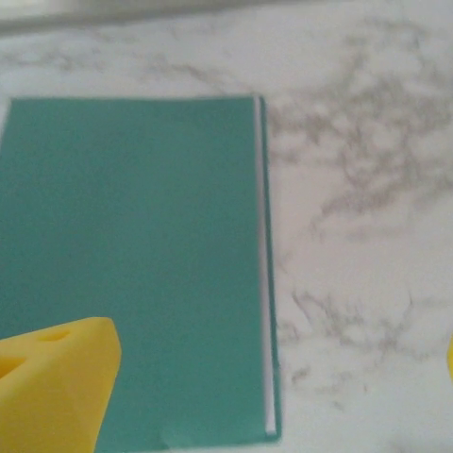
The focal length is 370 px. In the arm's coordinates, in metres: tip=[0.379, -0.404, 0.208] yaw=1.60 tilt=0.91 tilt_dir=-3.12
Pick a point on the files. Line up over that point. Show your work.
Files: pixel (260, 274)
Where the gripper would land: (281, 364)
Offset right in the picture ≈ -0.017 m
Offset up in the picture ≈ 0.069 m
Picture right, in the arm's axes = (cos(yaw), sin(yaw)) = (cos(1.60), sin(1.60)) = (-0.029, 1.000)
Picture up, in the arm's axes = (-sin(yaw), cos(yaw)) = (-1.000, -0.029)
Move = offset right × picture right + offset up × picture up = -0.017 × (-0.029, 1.000) + 0.069 × (-1.000, -0.029) = (-0.069, -0.019) m
Goal = tip + move = (0.379, -0.404) + (-0.069, -0.019) = (0.310, -0.423) m
Length of the move = √((-0.069)² + (-0.019)²) = 0.072 m
Lined up before the move (within 0.02 m)? 0.072 ≥ 0.02, so no
